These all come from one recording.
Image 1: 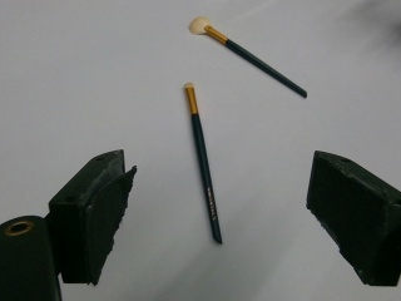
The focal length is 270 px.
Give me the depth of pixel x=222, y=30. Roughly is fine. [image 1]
33cm
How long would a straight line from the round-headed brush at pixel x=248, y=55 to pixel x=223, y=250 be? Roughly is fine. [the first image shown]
21cm
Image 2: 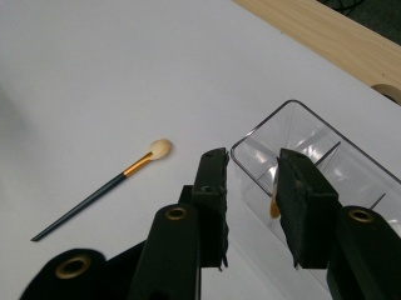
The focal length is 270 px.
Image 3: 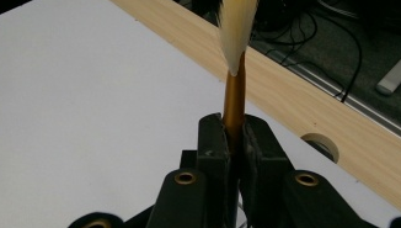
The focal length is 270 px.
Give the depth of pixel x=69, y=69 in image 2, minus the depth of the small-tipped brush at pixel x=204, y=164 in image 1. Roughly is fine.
17cm
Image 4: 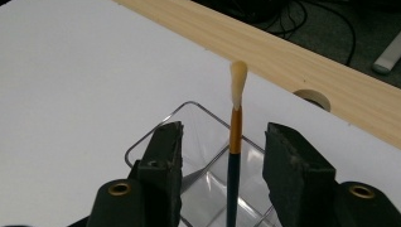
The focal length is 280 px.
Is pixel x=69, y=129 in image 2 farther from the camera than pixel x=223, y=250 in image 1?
yes
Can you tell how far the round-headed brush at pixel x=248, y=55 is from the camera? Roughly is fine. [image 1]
30cm
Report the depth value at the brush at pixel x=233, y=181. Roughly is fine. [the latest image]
17cm
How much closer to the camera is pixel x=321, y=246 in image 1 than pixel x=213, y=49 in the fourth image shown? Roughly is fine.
22cm
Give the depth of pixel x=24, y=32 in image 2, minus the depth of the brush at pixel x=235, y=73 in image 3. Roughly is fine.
35cm
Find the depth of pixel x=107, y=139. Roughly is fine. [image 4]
30cm
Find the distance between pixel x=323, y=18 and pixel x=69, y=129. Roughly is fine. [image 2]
37cm
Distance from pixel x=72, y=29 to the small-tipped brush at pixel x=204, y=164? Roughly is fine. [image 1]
23cm
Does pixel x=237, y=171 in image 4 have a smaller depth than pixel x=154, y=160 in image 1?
yes
